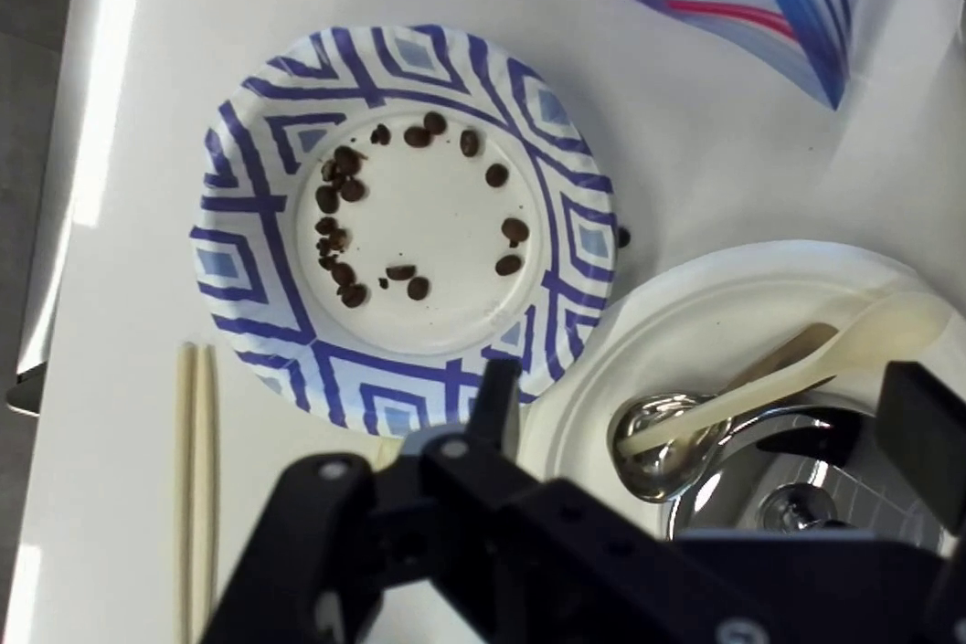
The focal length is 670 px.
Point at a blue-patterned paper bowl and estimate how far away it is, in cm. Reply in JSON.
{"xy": [377, 364], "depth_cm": 27.1}
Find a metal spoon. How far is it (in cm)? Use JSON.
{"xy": [658, 471], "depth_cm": 29.6}
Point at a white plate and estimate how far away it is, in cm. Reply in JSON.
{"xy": [718, 309], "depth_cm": 28.1}
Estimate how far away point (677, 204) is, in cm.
27.6
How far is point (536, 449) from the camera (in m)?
0.303
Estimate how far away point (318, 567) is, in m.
0.086
